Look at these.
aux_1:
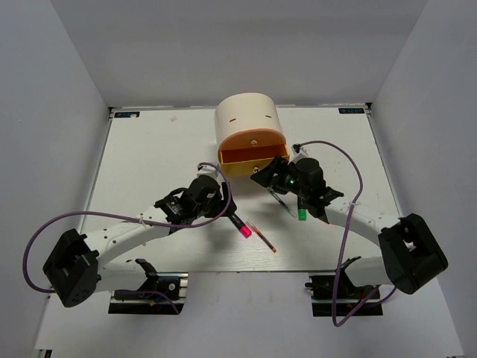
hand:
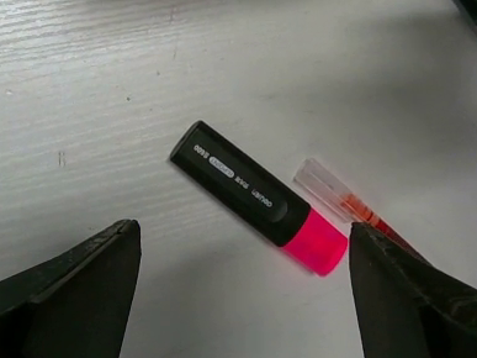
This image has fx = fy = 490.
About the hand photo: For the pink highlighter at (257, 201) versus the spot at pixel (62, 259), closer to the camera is the spot at pixel (62, 259).
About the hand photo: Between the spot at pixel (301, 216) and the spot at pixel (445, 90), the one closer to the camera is the spot at pixel (301, 216).
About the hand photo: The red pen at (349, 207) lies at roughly 26.7 cm from the camera.
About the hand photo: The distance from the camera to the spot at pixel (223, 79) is 23.7 cm.
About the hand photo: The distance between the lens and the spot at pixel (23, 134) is 21.0 cm.
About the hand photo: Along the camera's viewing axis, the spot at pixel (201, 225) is 24.3 cm out.
